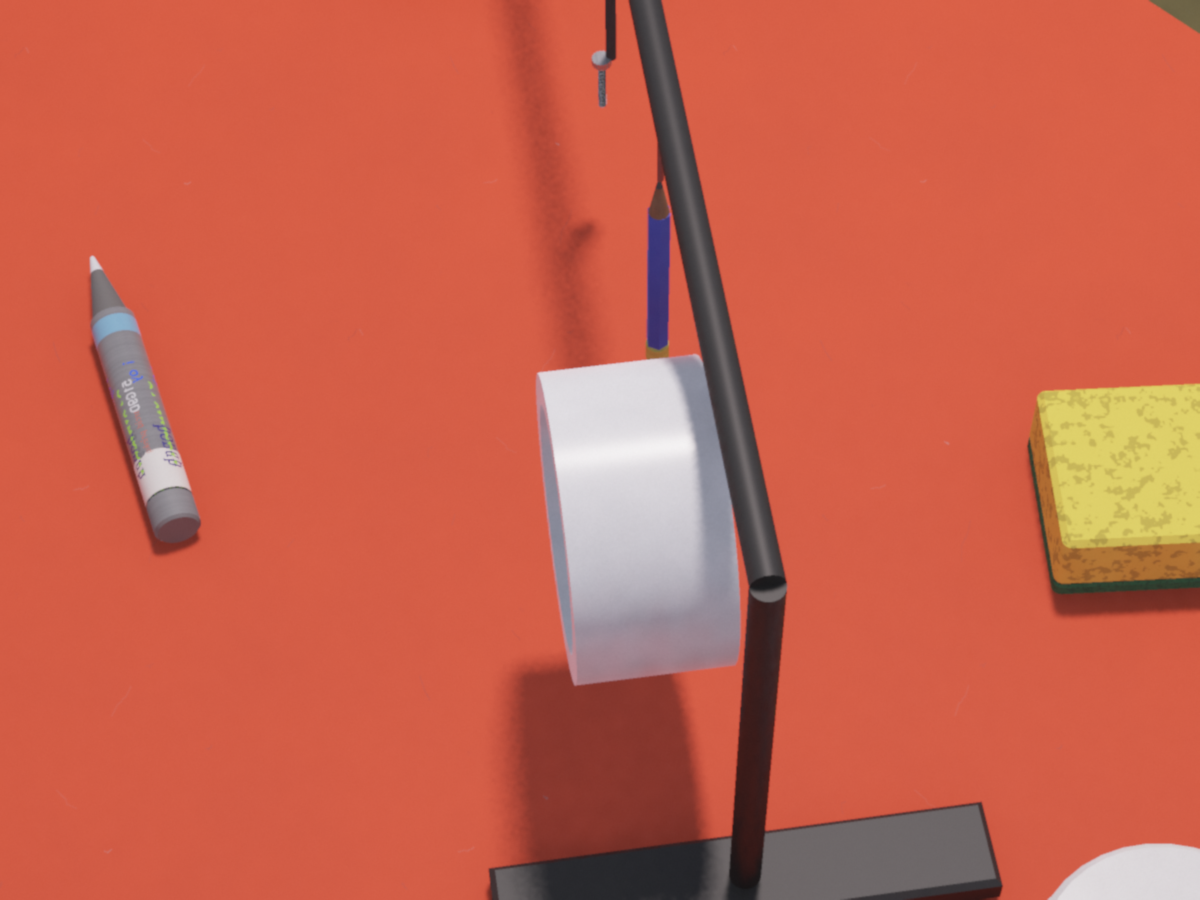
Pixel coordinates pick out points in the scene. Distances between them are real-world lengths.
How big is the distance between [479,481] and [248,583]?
0.089 metres

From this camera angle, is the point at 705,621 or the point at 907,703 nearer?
the point at 705,621

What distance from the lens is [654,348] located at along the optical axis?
2.992ft

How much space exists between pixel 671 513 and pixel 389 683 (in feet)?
0.586

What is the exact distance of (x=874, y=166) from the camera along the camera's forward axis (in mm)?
1029

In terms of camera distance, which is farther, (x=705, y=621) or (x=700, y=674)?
(x=700, y=674)

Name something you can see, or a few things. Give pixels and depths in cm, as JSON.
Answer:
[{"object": "bolt", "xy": [601, 65], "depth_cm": 95.4}, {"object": "pencil", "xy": [658, 275], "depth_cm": 87.8}]

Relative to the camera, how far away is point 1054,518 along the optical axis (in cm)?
90.8

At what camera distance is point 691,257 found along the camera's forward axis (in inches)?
30.03

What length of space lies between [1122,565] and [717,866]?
176 millimetres

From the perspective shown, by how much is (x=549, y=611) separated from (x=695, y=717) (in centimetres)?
6.4

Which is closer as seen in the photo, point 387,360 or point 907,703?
point 907,703

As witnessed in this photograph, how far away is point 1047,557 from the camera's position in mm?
924

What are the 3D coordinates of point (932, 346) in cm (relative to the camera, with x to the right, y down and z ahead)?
(12.1, -3.8, 98.1)

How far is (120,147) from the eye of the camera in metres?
1.039

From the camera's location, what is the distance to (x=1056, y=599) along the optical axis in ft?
3.016

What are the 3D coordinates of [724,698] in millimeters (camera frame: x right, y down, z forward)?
(42, 83, 899)

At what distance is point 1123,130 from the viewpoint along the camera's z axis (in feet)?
3.407
